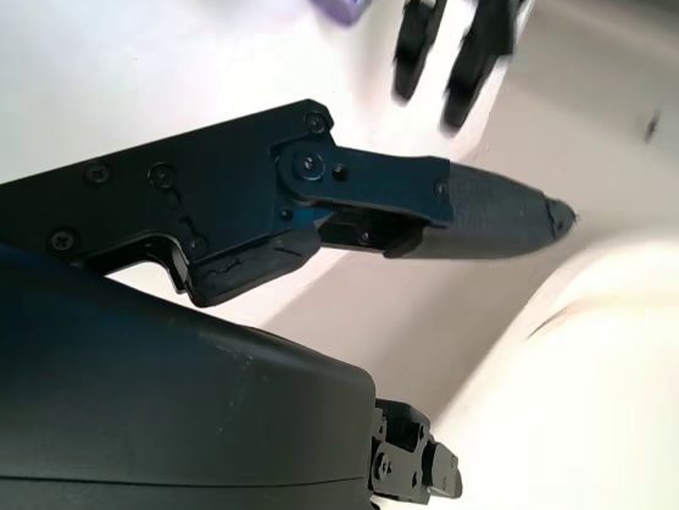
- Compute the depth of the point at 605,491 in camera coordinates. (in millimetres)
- 697 millimetres
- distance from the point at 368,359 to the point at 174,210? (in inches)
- 24.5 inches
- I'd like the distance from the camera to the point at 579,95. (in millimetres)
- 1140 millimetres
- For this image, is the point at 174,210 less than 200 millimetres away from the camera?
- yes
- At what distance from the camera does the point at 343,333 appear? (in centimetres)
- 68.5 centimetres
